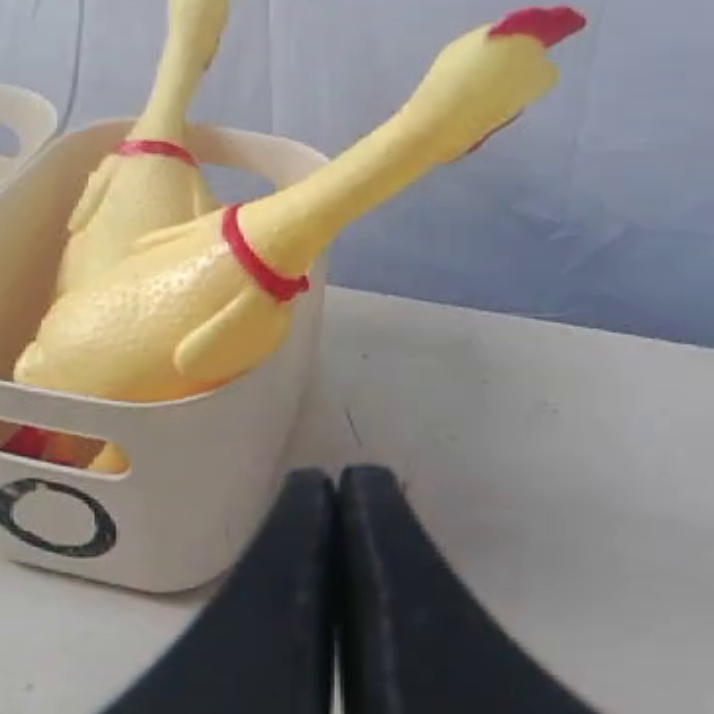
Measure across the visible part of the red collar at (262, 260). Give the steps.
True span ≈ 4.5 cm
Edge pixels: (222, 219), (296, 295)
Apparent span = √((296 − 222)² + (295 − 219)²) = 106 px
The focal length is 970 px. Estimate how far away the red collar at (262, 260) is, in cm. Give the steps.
Depth = focal length × true span / apparent span = 970 × 4.5 / 106 = 41.2 cm
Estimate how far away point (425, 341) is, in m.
0.680
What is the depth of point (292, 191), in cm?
40.6
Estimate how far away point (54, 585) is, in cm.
50.3
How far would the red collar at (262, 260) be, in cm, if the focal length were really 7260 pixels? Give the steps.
Depth = focal length × true span / apparent span = 7260 × 4.5 / 106 = 308.2 cm
